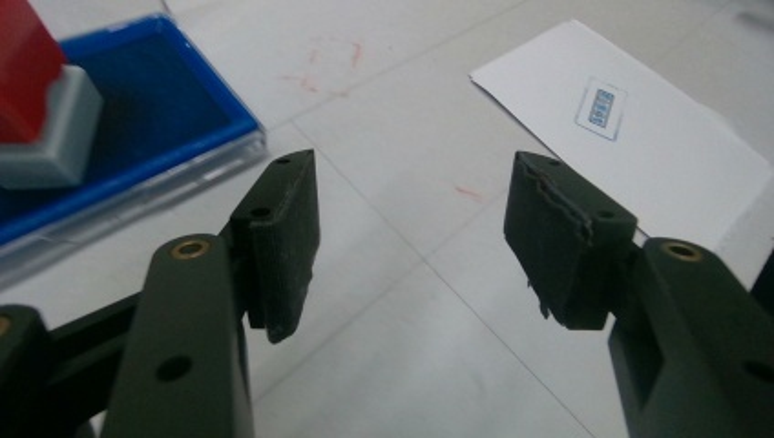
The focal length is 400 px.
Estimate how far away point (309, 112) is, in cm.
19.3
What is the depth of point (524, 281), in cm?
16.7
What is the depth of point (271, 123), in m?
0.19
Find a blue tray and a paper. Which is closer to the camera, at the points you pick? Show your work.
Blue tray: pixel (176, 114), depth ≈ 16.3 cm
Paper: pixel (648, 145), depth ≈ 21.5 cm
Depths: 16.3 < 21.5
Closer to the camera: blue tray
